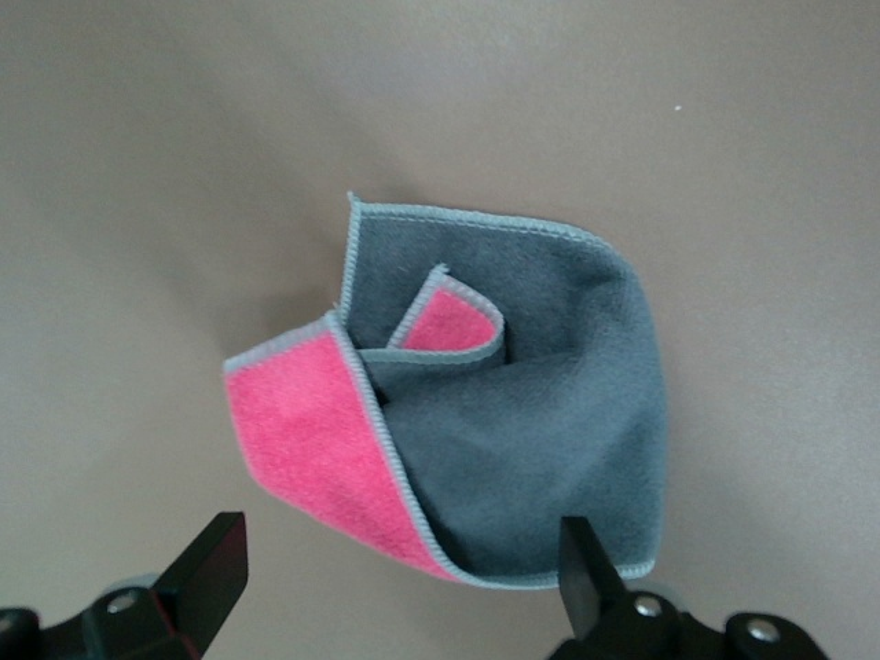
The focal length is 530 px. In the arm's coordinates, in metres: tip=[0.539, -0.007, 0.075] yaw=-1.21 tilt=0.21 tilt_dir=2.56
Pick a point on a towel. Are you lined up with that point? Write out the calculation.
Towel: at (475, 402)
Spot straight below the gripper: (439, 444)
Error right in the picture ≈ 0.014 m
Error up in the picture ≈ 0.020 m
Picture right, in the arm's axes = (cos(yaw), sin(yaw)) = (cos(-1.21), sin(-1.21)) = (0.353, -0.936)
Picture up, in the arm's axes = (-sin(yaw), cos(yaw)) = (0.936, 0.353)
Move = error right * picture right + error up * picture up = 0.014 * (0.353, -0.936) + 0.020 * (0.936, 0.353) = (0.024, -0.006) m
New position = tip + move = (0.539, -0.007) + (0.024, -0.006) = (0.563, -0.013) m
Distance to move = sqrt(0.024^2 + (-0.006)^2) = 0.025 m
Lined up (within 0.02 m)? 0.025 >= 0.02, so no
